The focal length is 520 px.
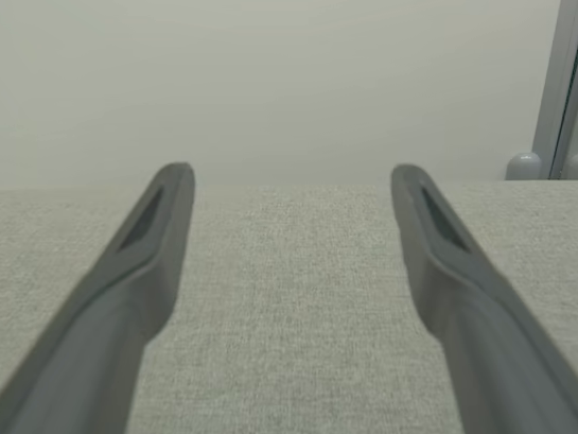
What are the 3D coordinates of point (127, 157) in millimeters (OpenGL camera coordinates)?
(-200, 74, -652)

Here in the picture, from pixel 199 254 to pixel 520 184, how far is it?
8.34 inches

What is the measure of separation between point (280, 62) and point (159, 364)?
424mm

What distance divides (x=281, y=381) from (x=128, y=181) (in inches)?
20.48

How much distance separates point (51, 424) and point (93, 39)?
1.916 ft

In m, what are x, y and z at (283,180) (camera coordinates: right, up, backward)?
(-0.005, 0.045, -0.652)

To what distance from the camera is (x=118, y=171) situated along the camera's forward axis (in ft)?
2.178

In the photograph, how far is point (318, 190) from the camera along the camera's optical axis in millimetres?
338

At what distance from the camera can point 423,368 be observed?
201mm

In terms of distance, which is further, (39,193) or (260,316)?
(39,193)

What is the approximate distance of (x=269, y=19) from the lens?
54.1 cm

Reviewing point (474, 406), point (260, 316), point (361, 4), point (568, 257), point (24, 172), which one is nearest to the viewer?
point (474, 406)

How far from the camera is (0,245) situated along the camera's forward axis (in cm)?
29.9

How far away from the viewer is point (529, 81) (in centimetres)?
56.0

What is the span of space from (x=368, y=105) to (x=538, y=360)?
0.546 metres

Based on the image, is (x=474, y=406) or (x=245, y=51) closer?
(x=474, y=406)

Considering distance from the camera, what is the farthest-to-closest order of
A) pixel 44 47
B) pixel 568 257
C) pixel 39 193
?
pixel 44 47 > pixel 39 193 > pixel 568 257

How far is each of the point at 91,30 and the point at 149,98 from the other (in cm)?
9.7

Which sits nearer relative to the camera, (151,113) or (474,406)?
(474,406)

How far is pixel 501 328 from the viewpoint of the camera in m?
0.070

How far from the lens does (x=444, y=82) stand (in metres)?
0.566

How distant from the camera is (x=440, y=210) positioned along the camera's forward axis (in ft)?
0.292

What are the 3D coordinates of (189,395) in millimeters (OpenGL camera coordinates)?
(-36, -64, -200)
